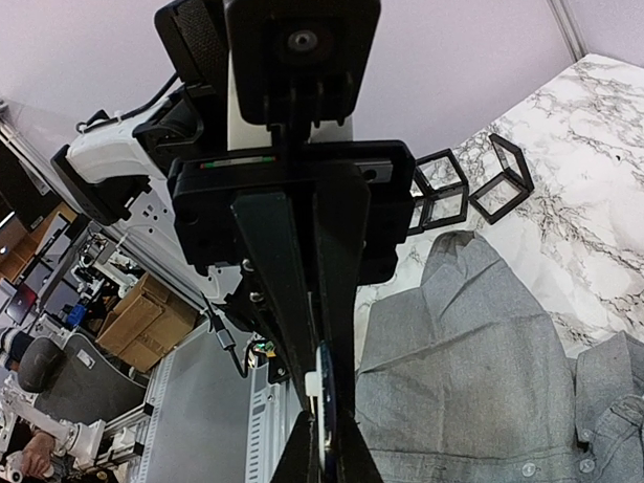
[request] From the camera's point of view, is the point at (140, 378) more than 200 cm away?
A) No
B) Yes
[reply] A
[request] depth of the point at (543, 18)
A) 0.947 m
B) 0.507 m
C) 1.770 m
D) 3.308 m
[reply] B
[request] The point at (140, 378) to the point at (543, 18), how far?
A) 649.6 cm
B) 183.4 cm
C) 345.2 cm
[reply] B
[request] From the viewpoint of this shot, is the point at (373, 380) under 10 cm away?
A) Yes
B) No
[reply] B
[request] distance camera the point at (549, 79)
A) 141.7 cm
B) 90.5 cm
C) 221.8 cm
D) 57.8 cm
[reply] D
